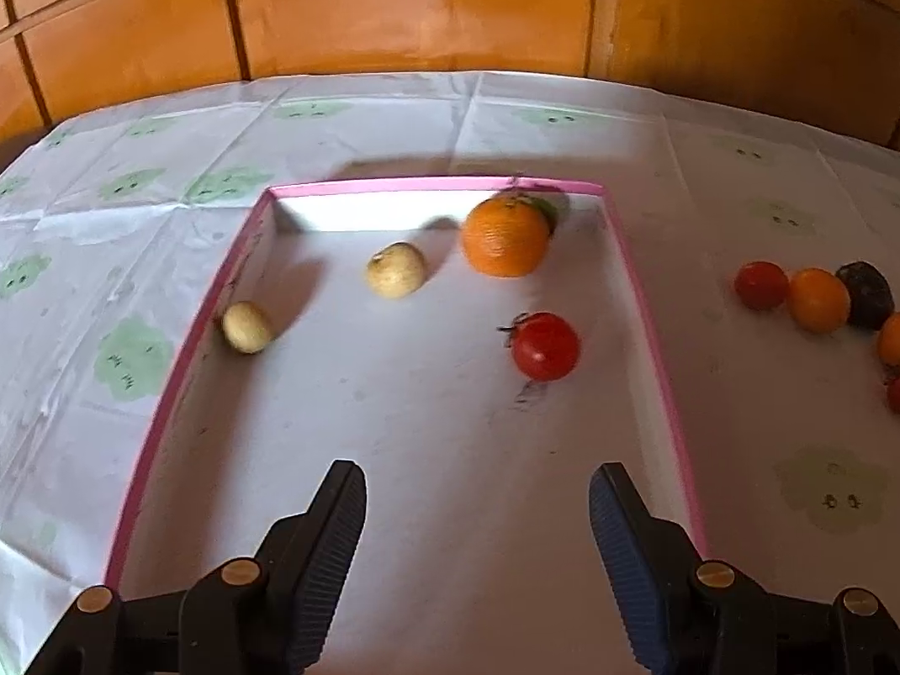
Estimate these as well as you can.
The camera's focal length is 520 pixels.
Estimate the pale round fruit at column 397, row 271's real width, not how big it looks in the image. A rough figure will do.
I'd estimate 28 millimeters.

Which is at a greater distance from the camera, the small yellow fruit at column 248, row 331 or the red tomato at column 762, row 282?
It would be the red tomato.

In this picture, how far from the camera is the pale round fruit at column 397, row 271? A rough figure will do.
It's about 230 millimeters away.

